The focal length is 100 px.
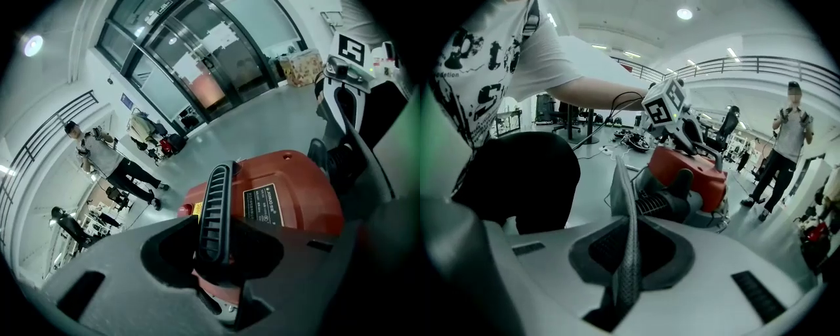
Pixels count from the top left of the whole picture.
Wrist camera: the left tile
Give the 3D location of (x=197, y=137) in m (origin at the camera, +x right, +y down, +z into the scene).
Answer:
(-0.277, -0.680, 2.185)

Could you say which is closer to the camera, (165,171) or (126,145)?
(165,171)

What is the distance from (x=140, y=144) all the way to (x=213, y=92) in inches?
100.19

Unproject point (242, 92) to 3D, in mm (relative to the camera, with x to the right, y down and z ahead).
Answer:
(661, -1523, 1684)

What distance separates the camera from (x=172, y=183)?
141.1cm

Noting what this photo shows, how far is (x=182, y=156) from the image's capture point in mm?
1933

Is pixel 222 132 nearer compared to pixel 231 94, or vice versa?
pixel 222 132

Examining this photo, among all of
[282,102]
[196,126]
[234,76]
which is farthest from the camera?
[196,126]

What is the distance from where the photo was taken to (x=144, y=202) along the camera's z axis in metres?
1.736

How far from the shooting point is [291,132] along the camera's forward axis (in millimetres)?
635

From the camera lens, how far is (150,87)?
1.877 metres

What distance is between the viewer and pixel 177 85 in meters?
1.734

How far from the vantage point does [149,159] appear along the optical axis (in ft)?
10.431

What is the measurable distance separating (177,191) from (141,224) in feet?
2.880

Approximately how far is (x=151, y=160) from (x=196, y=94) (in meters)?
2.601

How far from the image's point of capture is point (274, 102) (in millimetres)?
1085

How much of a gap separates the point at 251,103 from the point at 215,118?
3.070 ft
